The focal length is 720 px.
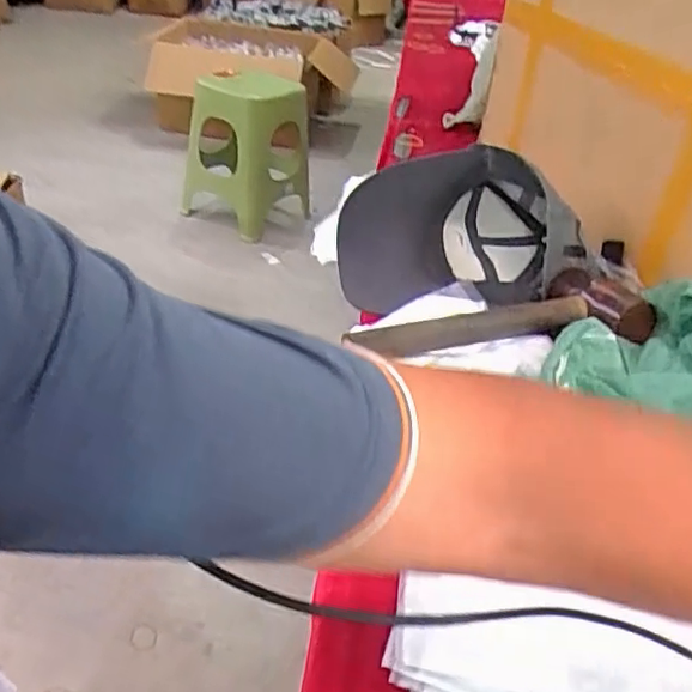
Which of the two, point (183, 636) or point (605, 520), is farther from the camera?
point (183, 636)

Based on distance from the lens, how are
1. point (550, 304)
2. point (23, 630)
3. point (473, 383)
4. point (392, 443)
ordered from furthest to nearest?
point (23, 630), point (550, 304), point (473, 383), point (392, 443)

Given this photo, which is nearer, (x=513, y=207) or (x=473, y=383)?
(x=473, y=383)

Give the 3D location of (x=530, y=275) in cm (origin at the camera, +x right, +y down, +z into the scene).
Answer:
(20.9, -7.9, 81.1)

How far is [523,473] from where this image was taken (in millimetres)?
261

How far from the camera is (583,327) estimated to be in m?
0.576

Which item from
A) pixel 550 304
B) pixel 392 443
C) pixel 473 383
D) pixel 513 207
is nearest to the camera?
pixel 392 443

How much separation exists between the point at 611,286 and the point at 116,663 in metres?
1.011

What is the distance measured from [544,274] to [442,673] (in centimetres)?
49.4

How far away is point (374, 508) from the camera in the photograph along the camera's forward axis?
0.237 m

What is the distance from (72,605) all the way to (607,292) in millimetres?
1075

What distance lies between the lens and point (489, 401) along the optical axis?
0.869 feet

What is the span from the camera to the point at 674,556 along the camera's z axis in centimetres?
26.0

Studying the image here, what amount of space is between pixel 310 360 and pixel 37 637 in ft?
3.963

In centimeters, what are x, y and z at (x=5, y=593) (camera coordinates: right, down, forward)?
(-60.2, 43.7, 127.1)

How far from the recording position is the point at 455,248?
2.605 feet

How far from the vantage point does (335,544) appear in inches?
9.48

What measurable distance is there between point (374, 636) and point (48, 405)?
0.299 m

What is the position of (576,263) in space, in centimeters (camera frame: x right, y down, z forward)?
(24.7, -8.8, 77.3)

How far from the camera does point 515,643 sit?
0.433m

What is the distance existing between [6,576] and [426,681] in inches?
44.10

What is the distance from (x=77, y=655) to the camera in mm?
1207

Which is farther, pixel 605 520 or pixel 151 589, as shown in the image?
pixel 151 589
